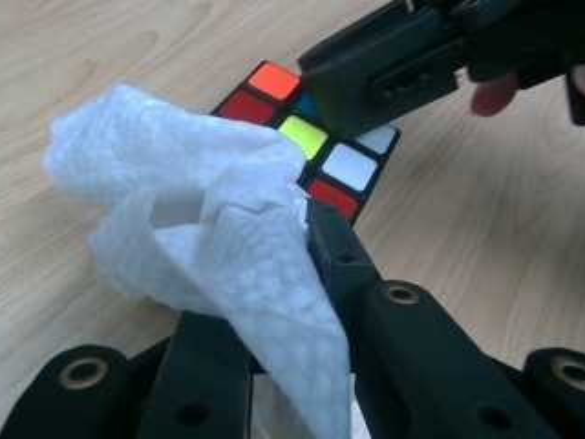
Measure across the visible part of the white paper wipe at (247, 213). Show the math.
Actual span ≈ 4.2 cm
Opposite edges: (180, 308), (296, 147)
Apparent span = √((296 - 180)² + (308 - 147)²) = 198 px
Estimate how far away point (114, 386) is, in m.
0.056
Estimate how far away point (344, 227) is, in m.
0.083
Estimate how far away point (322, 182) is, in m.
0.116
